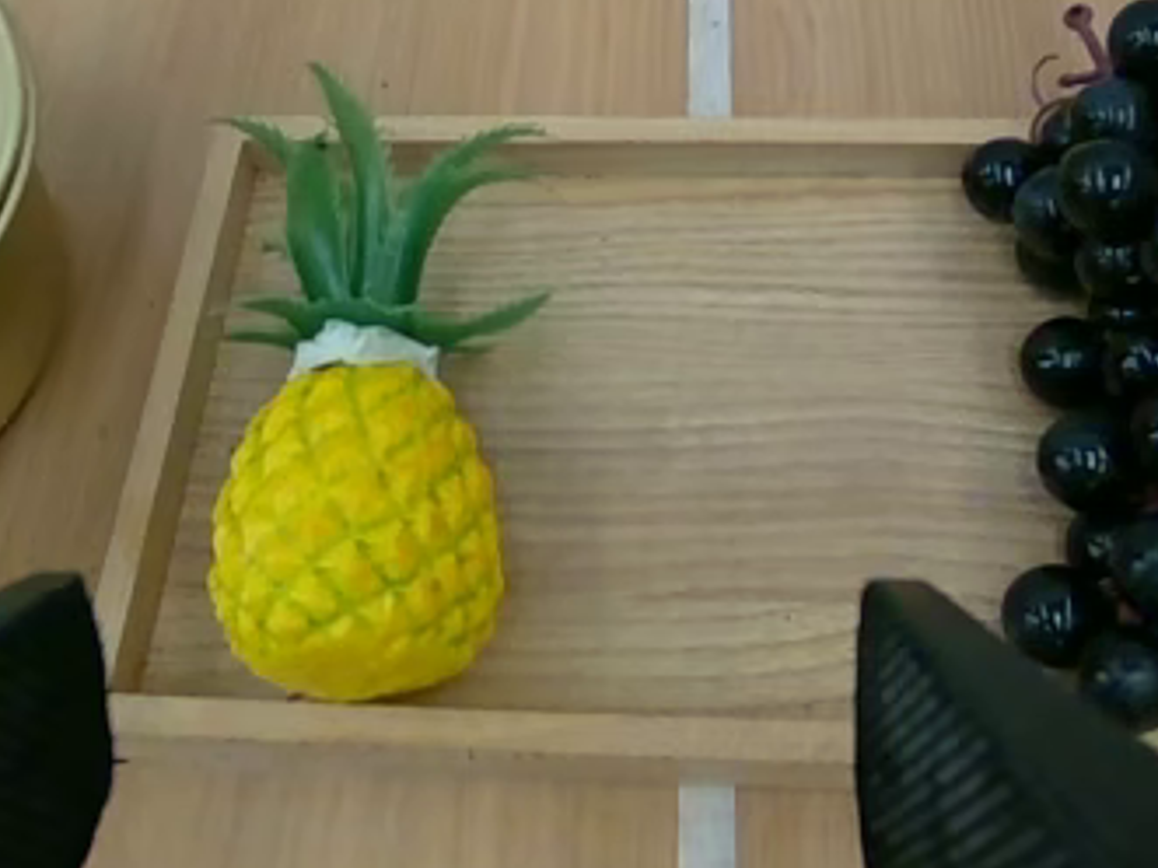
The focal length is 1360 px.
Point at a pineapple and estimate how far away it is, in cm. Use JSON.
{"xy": [355, 526], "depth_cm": 25.1}
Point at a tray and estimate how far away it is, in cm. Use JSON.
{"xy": [757, 411], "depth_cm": 32.2}
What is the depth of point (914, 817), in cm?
9.8
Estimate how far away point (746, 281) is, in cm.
34.0
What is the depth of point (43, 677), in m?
0.105
